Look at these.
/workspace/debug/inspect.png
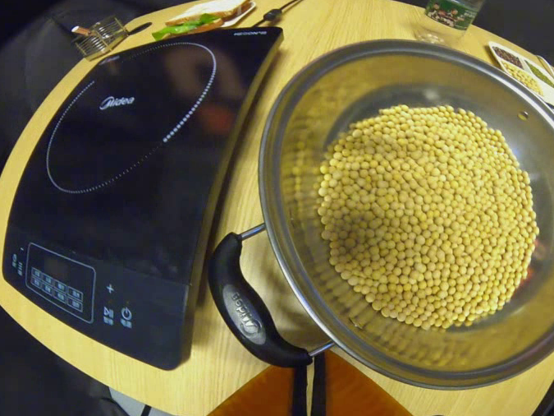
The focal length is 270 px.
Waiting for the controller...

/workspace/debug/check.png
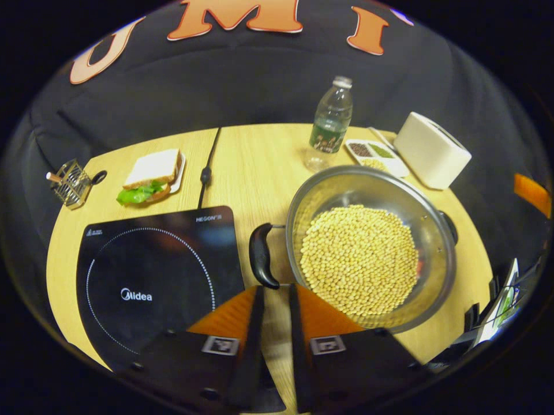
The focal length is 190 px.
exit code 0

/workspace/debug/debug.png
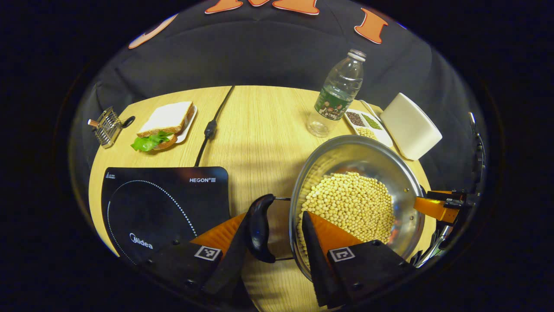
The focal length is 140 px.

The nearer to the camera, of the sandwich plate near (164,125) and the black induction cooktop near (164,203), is the black induction cooktop.
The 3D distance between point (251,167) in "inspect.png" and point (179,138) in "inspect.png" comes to 6 centimeters.
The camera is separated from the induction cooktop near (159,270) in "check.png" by 16 centimeters.
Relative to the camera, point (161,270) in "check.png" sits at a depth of 17 centimeters.
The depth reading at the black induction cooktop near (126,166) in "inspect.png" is 18 centimeters.
